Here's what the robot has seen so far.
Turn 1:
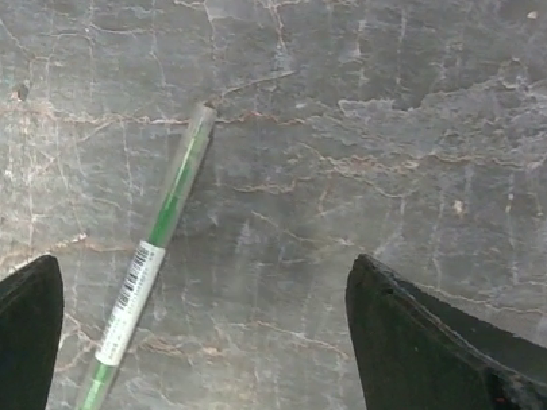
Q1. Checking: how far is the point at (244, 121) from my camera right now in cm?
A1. 21.3

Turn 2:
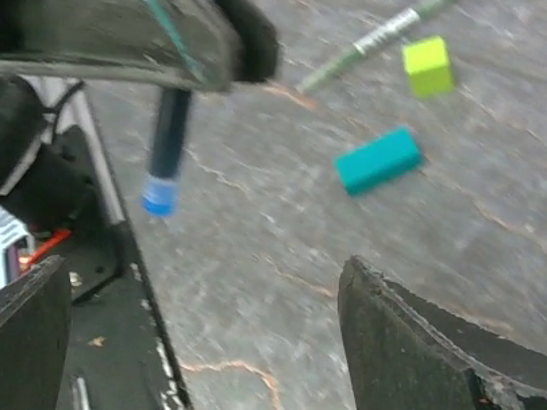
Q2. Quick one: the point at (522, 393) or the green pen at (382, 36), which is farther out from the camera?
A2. green pen at (382, 36)

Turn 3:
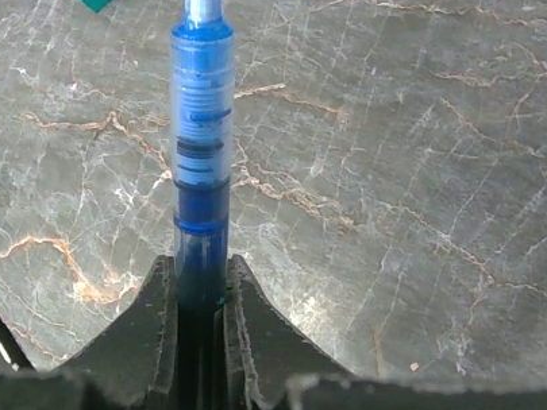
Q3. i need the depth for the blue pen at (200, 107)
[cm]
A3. 8.5

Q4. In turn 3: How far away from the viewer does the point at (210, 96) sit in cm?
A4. 8.4

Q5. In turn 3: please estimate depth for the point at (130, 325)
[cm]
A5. 9.5

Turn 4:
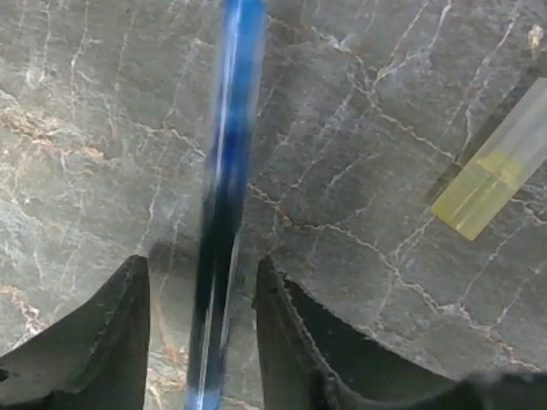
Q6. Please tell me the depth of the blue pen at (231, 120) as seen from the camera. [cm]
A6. 13.9

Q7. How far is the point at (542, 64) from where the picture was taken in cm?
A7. 14.1

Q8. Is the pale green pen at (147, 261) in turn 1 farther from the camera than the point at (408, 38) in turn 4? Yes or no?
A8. Yes.

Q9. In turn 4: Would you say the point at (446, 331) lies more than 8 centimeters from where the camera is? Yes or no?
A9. Yes.

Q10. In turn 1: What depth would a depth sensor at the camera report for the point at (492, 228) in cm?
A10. 23.1

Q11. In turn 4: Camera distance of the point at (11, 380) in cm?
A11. 6.8

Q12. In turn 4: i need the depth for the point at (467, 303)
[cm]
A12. 15.6

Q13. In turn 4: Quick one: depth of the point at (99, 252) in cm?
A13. 15.3

